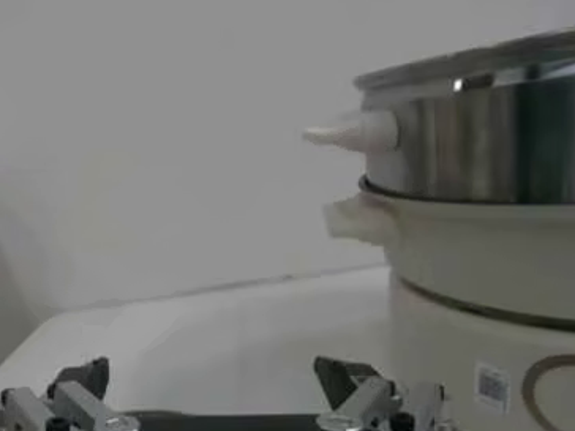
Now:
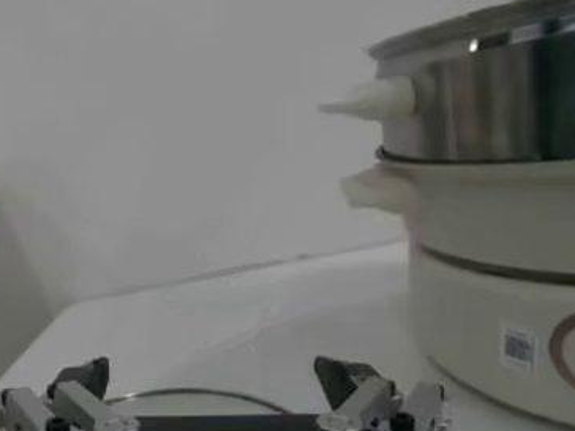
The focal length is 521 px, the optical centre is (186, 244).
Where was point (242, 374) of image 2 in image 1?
[219, 398]
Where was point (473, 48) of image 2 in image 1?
[457, 87]
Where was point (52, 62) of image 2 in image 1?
[44, 72]
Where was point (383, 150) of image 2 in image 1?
[366, 180]
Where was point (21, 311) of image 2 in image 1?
[2, 321]
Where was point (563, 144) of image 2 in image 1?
[541, 188]
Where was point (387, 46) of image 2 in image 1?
[373, 79]
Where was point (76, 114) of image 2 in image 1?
[66, 125]
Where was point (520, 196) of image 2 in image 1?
[498, 237]
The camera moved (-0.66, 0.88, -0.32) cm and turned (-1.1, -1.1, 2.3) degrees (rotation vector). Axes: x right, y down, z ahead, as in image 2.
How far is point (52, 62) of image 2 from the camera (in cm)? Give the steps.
Same point in image 1: (44, 72)
Lens distortion: small
Without the rotation = (44, 72) rotated by (1.1, 1.1, -2.3) degrees = (47, 67)
Disparity in x = 47 - 52 = -5 px, too small to triangulate
Estimated depth ~ 65.0 cm
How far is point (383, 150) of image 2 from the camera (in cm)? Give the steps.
Same point in image 1: (366, 180)
Lens distortion: small
Without the rotation = (366, 180) rotated by (1.1, 1.1, -2.3) degrees = (375, 162)
Disparity in y = 162 - 150 = 12 px
Pixels from centre = 162 - 244 = -82 px
Depth = (focal length * move down - pixels from centre * move ahead) / disparity = (521 * 0.88 - (-82) * (-0.32)) / 12 = (458.48 - 26.24) / 12 = 432.24 / 12 = 36.0 cm
